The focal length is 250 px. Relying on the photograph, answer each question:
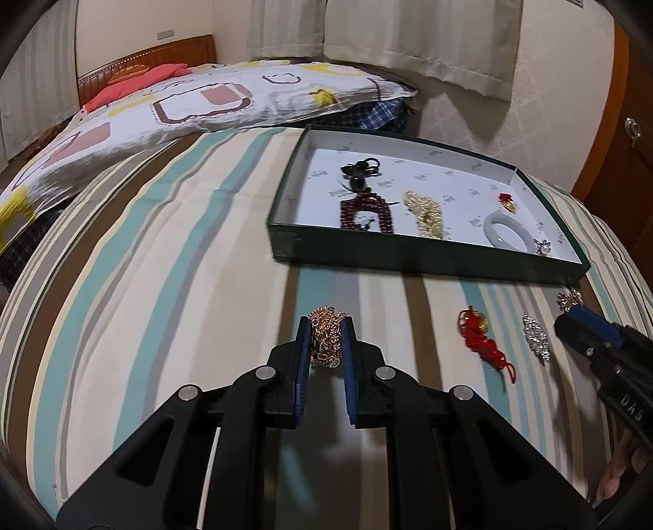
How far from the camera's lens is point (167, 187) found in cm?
24.3

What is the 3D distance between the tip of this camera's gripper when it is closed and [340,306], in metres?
0.029

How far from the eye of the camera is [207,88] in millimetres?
519

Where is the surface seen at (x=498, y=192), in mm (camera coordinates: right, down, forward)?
(248, -101, 290)

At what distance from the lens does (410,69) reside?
0.687m

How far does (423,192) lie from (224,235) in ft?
0.688

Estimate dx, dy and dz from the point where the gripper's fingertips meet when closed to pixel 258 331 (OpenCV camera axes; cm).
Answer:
(-4.0, 0.6, 1.1)

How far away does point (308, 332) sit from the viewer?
0.349ft

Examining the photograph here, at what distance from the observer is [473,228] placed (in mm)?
224

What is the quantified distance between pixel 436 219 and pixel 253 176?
194mm

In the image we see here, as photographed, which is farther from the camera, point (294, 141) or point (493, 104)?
point (493, 104)

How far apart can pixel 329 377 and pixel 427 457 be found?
9.0 centimetres

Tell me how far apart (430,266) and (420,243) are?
2.8 centimetres

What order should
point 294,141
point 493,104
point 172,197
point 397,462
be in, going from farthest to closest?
point 493,104 → point 294,141 → point 172,197 → point 397,462

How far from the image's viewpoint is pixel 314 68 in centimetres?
76.1

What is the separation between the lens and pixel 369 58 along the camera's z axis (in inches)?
29.62

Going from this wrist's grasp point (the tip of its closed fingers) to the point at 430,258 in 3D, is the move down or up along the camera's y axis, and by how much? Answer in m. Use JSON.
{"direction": "up", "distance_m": 0.038}

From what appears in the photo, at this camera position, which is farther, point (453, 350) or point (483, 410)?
point (453, 350)

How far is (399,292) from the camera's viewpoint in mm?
168

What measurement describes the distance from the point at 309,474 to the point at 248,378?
7.1cm

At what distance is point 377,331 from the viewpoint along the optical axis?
14.7 cm

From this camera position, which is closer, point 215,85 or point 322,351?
point 322,351

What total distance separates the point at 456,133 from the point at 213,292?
1.007 meters

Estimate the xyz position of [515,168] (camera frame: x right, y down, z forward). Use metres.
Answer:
(0.296, -0.148, 0.292)

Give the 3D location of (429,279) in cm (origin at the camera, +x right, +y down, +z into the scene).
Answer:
(7.7, 1.2, 17.8)

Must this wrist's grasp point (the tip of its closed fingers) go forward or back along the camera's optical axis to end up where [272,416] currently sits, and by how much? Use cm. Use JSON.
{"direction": "back", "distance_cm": 7.1}

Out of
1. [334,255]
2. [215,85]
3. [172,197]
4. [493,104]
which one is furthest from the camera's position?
[493,104]
